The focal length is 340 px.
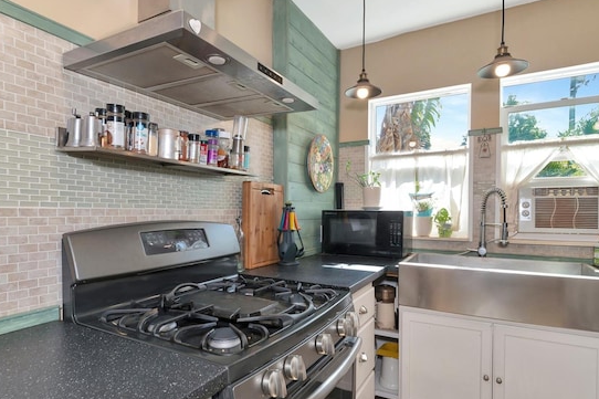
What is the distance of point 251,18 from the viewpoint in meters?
2.03

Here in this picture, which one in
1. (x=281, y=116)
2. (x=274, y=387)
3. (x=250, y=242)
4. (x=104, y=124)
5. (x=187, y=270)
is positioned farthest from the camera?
(x=281, y=116)

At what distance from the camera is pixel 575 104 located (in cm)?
237

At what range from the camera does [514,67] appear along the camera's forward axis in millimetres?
1872

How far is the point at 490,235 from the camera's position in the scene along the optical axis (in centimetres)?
249

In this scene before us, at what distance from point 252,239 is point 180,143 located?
0.75 meters

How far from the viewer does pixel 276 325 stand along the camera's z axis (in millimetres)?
1012

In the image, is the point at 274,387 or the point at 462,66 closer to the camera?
the point at 274,387

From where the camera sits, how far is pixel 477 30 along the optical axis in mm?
2577

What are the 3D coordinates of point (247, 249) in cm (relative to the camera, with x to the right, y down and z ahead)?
(-30, 28, 190)

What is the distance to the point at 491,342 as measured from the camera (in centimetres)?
181

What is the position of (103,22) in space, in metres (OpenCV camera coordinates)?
(-0.71, -0.64, 1.21)

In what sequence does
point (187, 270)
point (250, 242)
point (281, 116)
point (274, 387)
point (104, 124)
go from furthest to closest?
point (281, 116) → point (250, 242) → point (187, 270) → point (104, 124) → point (274, 387)

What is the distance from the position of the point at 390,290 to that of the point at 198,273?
127cm

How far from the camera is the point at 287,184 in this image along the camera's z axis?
2237mm

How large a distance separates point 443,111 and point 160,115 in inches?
86.7

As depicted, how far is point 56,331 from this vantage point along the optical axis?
3.15 feet

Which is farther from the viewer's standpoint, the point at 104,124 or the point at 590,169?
the point at 590,169

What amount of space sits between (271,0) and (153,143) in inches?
60.9

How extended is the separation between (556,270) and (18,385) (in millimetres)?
2735

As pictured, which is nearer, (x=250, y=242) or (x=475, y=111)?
(x=250, y=242)

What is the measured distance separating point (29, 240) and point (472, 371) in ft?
6.87

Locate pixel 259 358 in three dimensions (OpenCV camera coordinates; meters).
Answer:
(-0.10, 0.40, 0.85)
